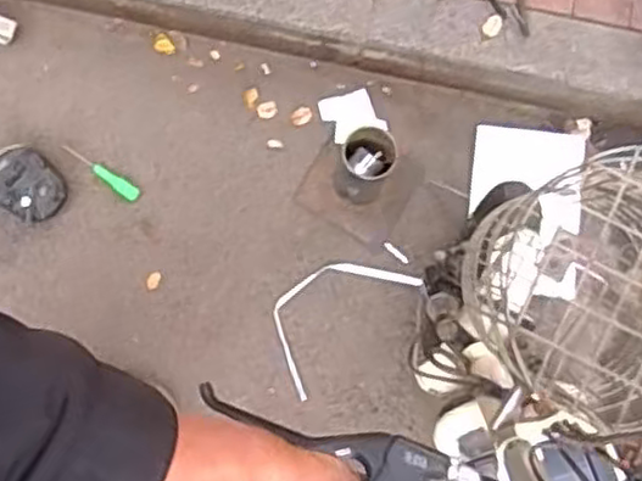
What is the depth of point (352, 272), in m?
1.43
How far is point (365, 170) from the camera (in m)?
1.34
